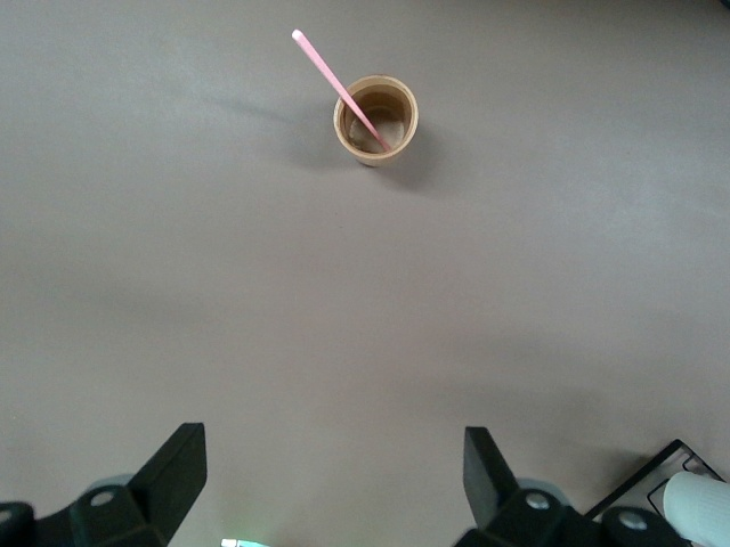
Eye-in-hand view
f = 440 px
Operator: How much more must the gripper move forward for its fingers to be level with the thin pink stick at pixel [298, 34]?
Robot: 20.1 centimeters
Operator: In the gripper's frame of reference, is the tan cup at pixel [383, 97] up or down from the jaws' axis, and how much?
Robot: 21.5 centimeters up
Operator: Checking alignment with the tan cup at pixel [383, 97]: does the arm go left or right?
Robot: right
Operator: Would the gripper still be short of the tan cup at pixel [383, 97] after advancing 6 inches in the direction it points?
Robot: yes
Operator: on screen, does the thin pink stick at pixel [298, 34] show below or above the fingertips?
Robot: above
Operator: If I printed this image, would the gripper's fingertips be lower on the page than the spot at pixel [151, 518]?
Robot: no
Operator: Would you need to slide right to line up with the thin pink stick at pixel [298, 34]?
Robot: no
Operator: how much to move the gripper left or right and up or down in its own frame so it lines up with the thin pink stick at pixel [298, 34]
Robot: 4.1 centimeters left, then 22.4 centimeters up
